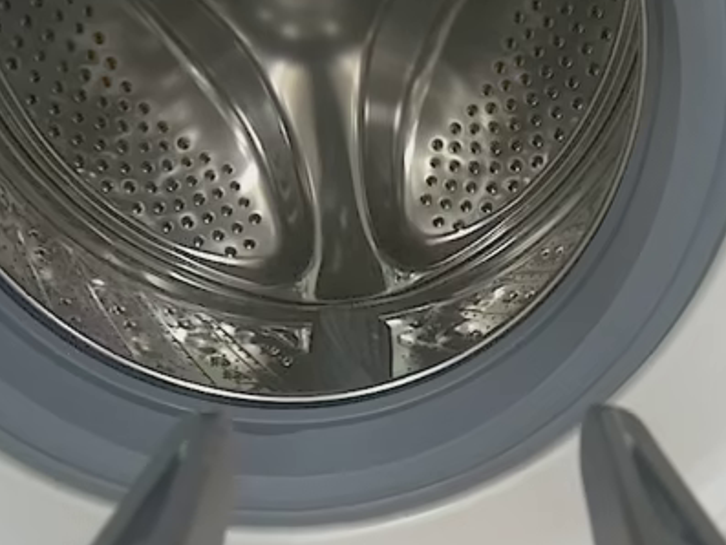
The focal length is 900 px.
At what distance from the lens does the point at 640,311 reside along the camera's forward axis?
1.065ft

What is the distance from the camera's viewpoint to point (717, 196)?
11.92 inches

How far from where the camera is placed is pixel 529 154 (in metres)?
0.597

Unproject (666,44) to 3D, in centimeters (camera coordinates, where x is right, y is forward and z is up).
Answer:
(9.9, 28.7, 7.4)

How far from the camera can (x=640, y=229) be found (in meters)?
0.316

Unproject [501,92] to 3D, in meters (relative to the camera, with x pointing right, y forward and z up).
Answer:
(0.093, 0.594, 0.120)

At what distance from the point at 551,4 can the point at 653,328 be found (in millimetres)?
291

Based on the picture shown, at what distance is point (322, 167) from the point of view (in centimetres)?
66.0

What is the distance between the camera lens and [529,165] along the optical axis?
23.56 inches

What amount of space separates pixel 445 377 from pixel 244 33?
334 millimetres

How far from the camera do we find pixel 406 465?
1.181 ft

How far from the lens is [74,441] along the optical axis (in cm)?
35.0

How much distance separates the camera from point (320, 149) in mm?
653

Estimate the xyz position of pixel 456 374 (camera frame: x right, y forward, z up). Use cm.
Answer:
(4.0, 38.3, -4.4)
